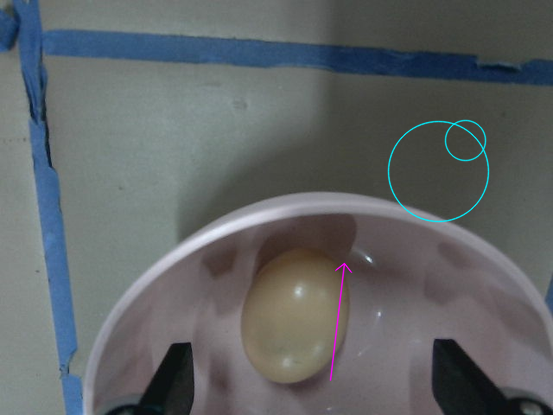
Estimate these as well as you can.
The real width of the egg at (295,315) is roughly 43 mm.
